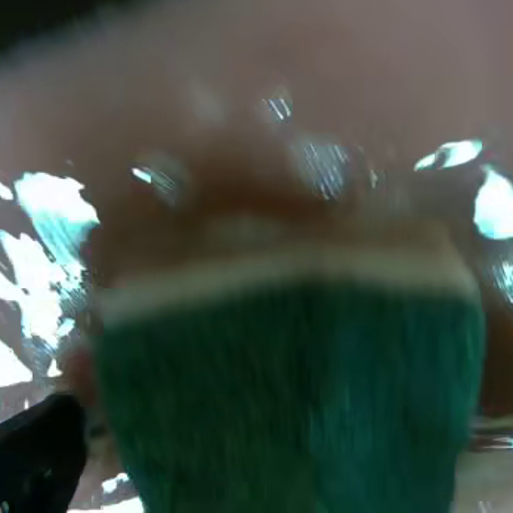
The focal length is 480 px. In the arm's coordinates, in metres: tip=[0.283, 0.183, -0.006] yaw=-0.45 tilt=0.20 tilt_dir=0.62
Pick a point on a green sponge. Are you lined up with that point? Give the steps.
Green sponge: at (293, 380)
Going straight down, the gripper lands at: (313, 417)
Gap right in the image ≈ -0.004 m
Gap up in the image ≈ 0.016 m
Image right, in the arm's axes = (cos(yaw), sin(yaw)) = (cos(-0.45), sin(-0.45)) = (0.900, -0.435)
Image up, in the arm's axes = (-sin(yaw), cos(yaw)) = (0.435, 0.900)
Move = gap right × image right + gap up × image up = -0.004 × (0.900, -0.435) + 0.016 × (0.435, 0.900) = (0.003, 0.016) m
New position = tip + move = (0.283, 0.183) + (0.003, 0.016) = (0.286, 0.199) m
Distance to move = √(0.003² + 0.016²) = 0.016 m
Lined up (within 0.02 m)? 0.016 < 0.02, so yes
